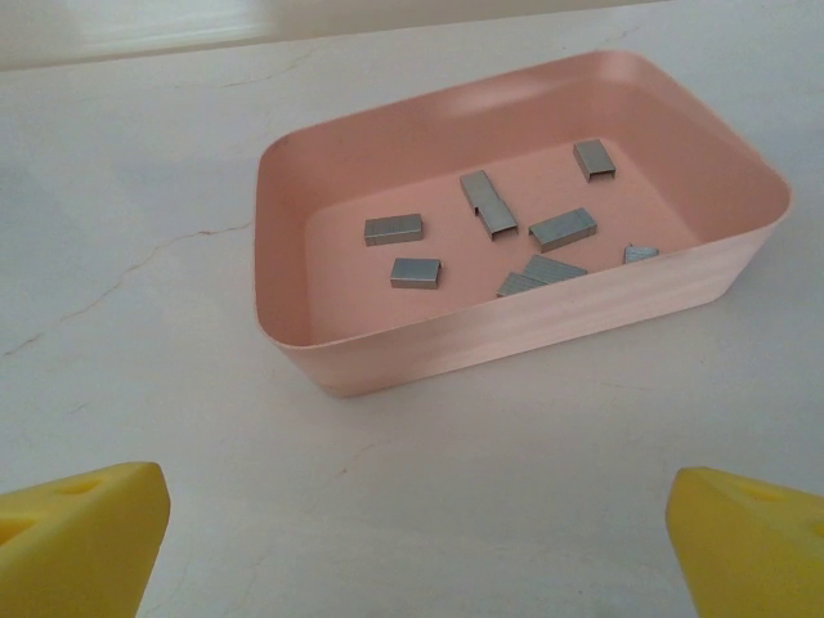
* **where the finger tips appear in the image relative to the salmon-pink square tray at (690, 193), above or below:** below
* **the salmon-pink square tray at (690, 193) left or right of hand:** right
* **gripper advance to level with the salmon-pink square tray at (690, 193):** 0.135 meters
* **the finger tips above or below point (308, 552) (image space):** above
